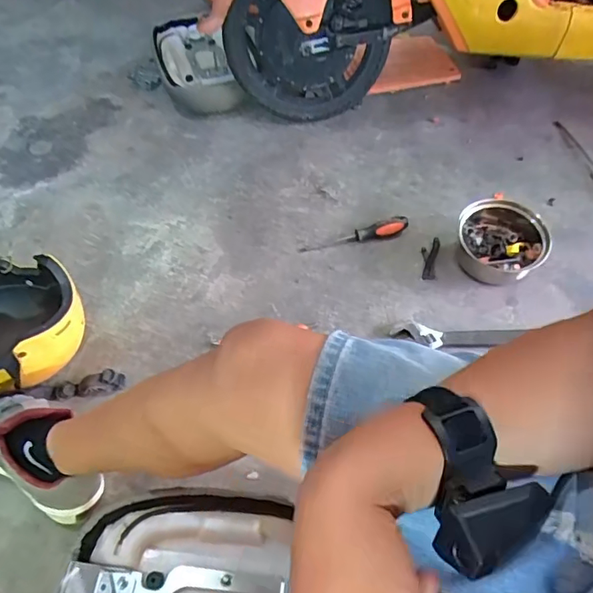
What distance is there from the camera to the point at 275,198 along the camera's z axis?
1.09 metres

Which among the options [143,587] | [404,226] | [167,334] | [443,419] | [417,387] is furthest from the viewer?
[404,226]

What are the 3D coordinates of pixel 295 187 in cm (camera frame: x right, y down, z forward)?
(-0.2, -24.8, 112.1)

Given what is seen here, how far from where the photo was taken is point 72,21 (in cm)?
152.6

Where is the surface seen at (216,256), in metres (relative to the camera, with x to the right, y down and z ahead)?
(-0.163, -0.082, 1.000)

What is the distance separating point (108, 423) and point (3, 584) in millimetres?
324

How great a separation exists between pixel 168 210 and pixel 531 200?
0.81 metres

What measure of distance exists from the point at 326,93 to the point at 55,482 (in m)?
1.02

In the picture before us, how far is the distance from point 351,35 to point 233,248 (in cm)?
49.9

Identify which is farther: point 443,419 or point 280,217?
point 280,217

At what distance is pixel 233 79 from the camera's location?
1.17 m

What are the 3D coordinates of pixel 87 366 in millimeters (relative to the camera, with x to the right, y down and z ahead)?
(-366, 124, 861)

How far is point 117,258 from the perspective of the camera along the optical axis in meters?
1.00

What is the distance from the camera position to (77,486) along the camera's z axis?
66.8 centimetres

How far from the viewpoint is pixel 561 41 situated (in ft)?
3.36

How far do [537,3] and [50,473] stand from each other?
3.970 feet

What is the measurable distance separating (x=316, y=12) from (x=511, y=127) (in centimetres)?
59.5

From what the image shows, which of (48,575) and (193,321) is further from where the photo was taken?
(193,321)

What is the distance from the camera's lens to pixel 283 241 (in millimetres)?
1018

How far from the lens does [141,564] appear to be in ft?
1.97

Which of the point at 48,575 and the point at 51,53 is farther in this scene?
the point at 51,53

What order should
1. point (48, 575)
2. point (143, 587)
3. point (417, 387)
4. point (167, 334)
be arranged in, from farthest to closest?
point (167, 334), point (48, 575), point (143, 587), point (417, 387)

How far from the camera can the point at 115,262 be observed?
992 millimetres
